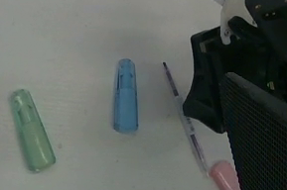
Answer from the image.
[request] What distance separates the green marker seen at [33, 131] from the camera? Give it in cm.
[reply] 38.9
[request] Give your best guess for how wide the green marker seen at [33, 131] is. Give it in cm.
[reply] 2.5
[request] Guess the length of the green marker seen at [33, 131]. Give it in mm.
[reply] 83
